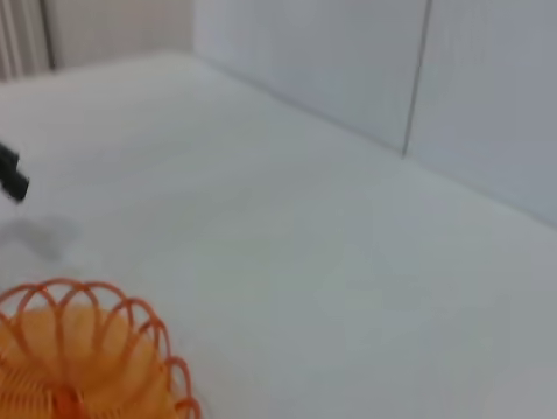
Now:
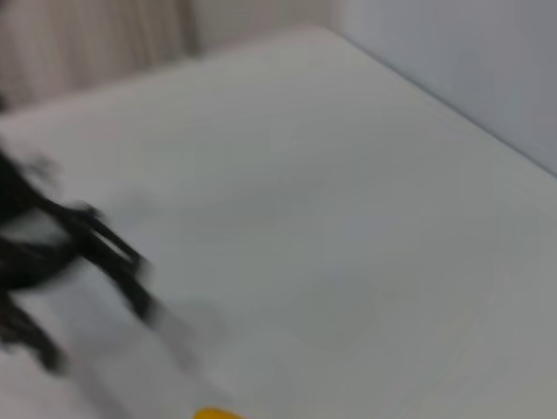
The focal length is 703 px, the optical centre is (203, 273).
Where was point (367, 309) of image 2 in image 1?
[183, 206]
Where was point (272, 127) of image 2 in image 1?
[92, 94]
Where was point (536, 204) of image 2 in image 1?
[313, 134]
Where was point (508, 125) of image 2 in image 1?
[289, 83]
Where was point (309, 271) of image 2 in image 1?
[132, 185]
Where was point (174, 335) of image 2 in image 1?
[11, 235]
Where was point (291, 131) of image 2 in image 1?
[110, 95]
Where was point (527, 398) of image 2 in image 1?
[310, 248]
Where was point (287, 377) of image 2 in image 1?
[117, 254]
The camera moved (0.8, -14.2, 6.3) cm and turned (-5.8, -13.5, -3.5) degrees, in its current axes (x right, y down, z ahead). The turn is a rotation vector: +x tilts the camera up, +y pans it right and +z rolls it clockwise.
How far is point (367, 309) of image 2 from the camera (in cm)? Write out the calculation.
Same point in image 1: (183, 206)
Lens distortion: small
Corrected for the turn = (183, 206) rotated by (5.8, 13.5, 3.5) degrees = (358, 135)
Shift in y = 135 - 309 = -174 px
Pixels from centre = 135 - 273 = -138 px
Depth = (focal length × move down - pixels from centre × move ahead) / shift = (703 × (-14.2) - (-138) × 6.3) / (-174) = (-9982.6 - (-869.4)) / (-174) = -9113.2 / (-174) = 52.4 cm
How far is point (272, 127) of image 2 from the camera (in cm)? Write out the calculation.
Same point in image 1: (92, 94)
Lens distortion: small
Corrected for the turn = (92, 94) rotated by (5.8, 13.5, 3.5) degrees = (271, 16)
Shift in y = 16 - 127 = -111 px
Pixels from centre = 16 - 273 = -257 px
Depth = (focal length × move down - pixels from centre × move ahead) / shift = (703 × (-14.2) - (-257) × 6.3) / (-111) = (-9982.6 - (-1619.1)) / (-111) = -8363.5 / (-111) = 75.3 cm
